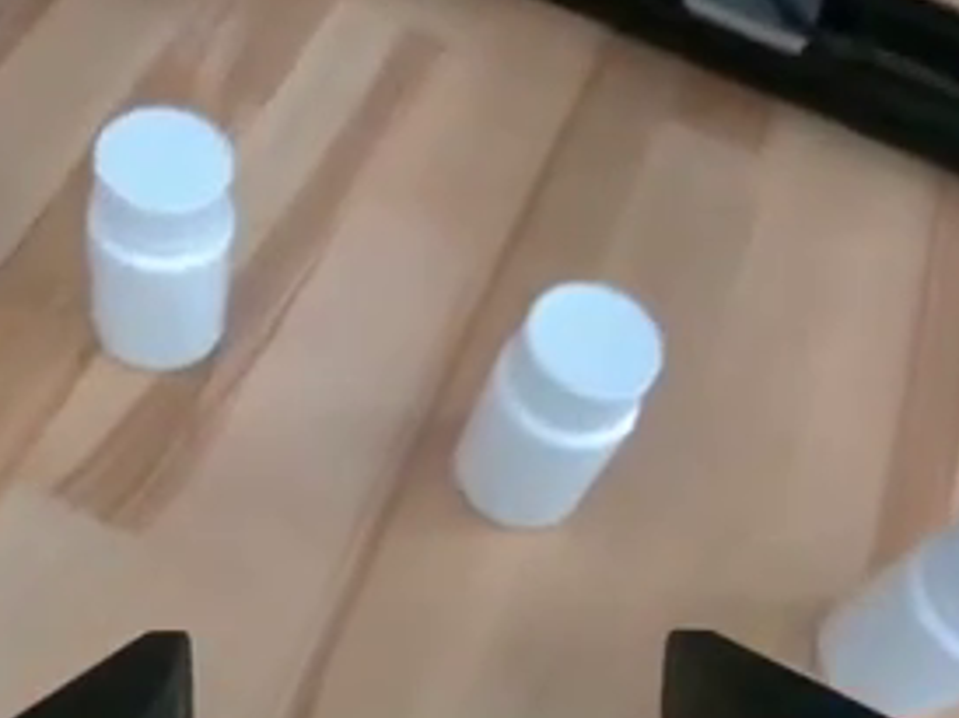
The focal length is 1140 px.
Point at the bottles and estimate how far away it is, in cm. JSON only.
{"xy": [162, 236], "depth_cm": 29.2}
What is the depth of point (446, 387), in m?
0.358
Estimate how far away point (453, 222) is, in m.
0.392
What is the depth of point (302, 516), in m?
0.329
